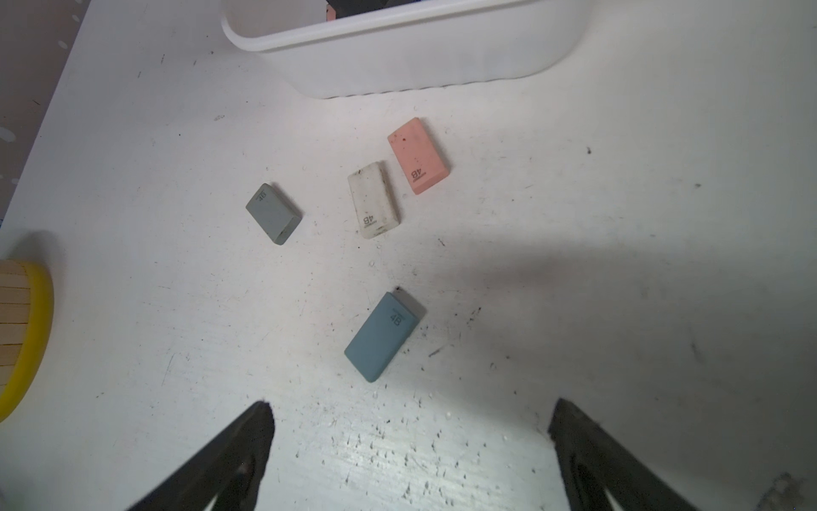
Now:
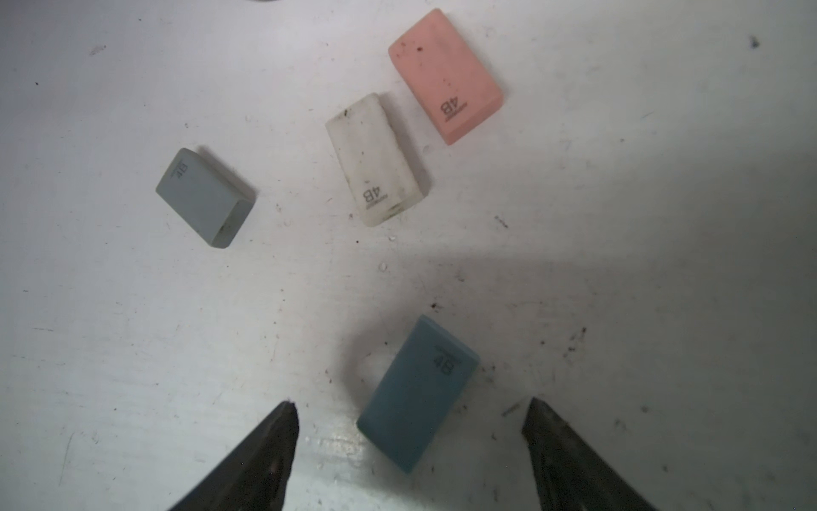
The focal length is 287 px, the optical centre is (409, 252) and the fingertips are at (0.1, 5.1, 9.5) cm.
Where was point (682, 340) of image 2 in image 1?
[533, 318]
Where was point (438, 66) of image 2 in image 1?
[412, 150]
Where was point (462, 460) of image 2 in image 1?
[403, 382]
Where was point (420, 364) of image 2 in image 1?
[383, 319]
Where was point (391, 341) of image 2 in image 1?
[371, 308]
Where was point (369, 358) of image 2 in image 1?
[357, 317]
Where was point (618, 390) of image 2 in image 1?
[494, 345]
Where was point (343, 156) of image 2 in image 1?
[355, 196]
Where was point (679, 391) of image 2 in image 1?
[528, 348]
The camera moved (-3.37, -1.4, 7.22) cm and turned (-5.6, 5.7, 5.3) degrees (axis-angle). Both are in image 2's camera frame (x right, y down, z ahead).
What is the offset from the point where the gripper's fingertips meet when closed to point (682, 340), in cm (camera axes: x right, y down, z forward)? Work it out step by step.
Same point in image 1: (533, 318)
Lens distortion: small
Corrected for the turn = (533, 318) rotated by (5.6, -5.7, -5.3) degrees = (503, 277)
Parallax in x = 503 - 682 = -179 px
Pixels from centre = 503 - 409 = 94 px
Depth = (focal length * move right - pixels from centre * move ahead) / parallax = (287 * (-3.37) - 94 * 7.22) / (-179) = (-967.19 - 678.68) / (-179) = -1645.87 / (-179) = 9.2 cm
Right of the camera ~ 8.8 cm
Down from the camera ~ 2.6 cm
From the fingertips = (right, down, depth) - fingertips = (8.8, 2.6, 9.2) - (0.1, 5.1, 9.5) = (8.7, -2.5, -0.3) cm
Would the fingertips close on that exact spot? no
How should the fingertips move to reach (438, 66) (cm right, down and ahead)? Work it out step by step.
Same point in image 1: (412, 150)
Lens distortion: small
Corrected for the turn = (412, 150) rotated by (5.6, -5.7, -5.3) degrees = (372, 118)
Parallax in x = 372 - 438 = -66 px
Pixels from centre = 372 - 409 = -37 px
Depth = (focal length * move right - pixels from centre * move ahead) / parallax = (287 * (-3.37) - (-37) * 7.22) / (-66) = (-967.19 - (-267.14)) / (-66) = -700.05 / (-66) = 10.6 cm
Right of the camera ~ 1.1 cm
Down from the camera ~ -6.4 cm
From the fingertips = (right, down, depth) - fingertips = (1.1, -6.4, 10.6) - (0.1, 5.1, 9.5) = (1.0, -11.5, 1.1) cm
Would the fingertips close on that exact spot? no
